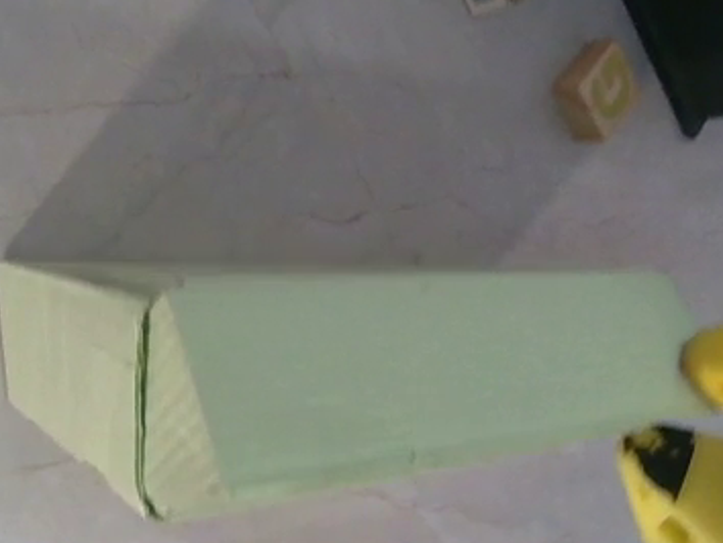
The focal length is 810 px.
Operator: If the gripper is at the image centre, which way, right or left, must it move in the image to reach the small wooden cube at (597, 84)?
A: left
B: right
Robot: B
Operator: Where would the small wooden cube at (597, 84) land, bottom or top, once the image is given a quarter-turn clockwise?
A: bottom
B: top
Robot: A
